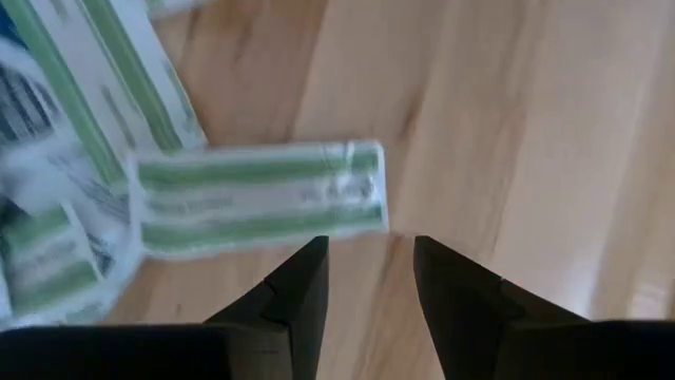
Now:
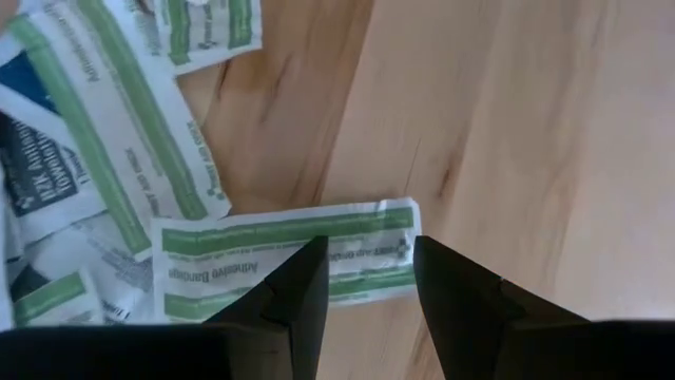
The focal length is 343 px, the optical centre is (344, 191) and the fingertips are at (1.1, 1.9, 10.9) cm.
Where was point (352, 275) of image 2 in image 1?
[321, 211]
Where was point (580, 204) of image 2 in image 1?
[527, 142]
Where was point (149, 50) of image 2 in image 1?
out of view
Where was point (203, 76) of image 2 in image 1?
[176, 17]
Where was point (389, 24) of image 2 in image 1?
out of view
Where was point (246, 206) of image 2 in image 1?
[221, 139]
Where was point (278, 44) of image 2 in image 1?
out of view
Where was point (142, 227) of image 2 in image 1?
[119, 161]
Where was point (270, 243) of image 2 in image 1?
[244, 179]
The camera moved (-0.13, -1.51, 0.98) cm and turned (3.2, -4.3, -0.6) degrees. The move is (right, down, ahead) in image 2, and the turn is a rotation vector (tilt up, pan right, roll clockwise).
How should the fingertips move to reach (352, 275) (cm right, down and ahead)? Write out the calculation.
Match in image 1: (321, 211)
Lens distortion: small
Without the rotation = (321, 211) rotated by (-3.2, 4.3, 0.6) degrees = (346, 230)
Disparity in y = 230 − 275 = -45 px
Pixels from centre = 230 − 191 = 39 px
Depth = (focal length × move down − pixels from centre × move ahead) / disparity = (343 × (-1.51) − 39 × 0.98) / (-45) = (-517.93 − 38.22) / (-45) = -556.15 / (-45) = 12.4 cm
Right of the camera = (x − centre x) × depth / focal length = (352 − 344) × 12.4 / 343 = 0.3 cm
Down from the camera = (y − centre y) × depth / focal length = (275 − 191) × 12.4 / 343 = 3.0 cm
From the fingertips = (right, down, depth) − fingertips = (0.3, 3.0, 12.4) − (1.1, 1.9, 10.9) = (-0.8, 1.1, 1.5) cm
Is that point where the fingertips would close? maybe
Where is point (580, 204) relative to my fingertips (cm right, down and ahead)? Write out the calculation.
Match in image 1: (527, 142)
Lens distortion: small
Without the rotation = (527, 142) rotated by (-3.2, 4.3, 0.6) degrees = (561, 162)
Disparity in y = 162 − 204 = -42 px
Pixels from centre = 162 − 191 = -29 px
Depth = (focal length × move down − pixels from centre × move ahead) / disparity = (343 × (-1.51) − (-29) × 0.98) / (-42) = (-517.93 − (-28.42)) / (-42) = -489.51 / (-42) = 11.7 cm
Right of the camera = (x − centre x) × depth / focal length = (580 − 344) × 11.7 / 343 = 8.1 cm
Down from the camera = (y − centre y) × depth / focal length = (204 − 191) × 11.7 / 343 = 0.4 cm
From the fingertips = (right, down, depth) − fingertips = (8.1, 0.4, 11.7) − (1.1, 1.9, 10.9) = (7.0, -1.5, 0.8) cm
Is that point where the fingertips would close? no
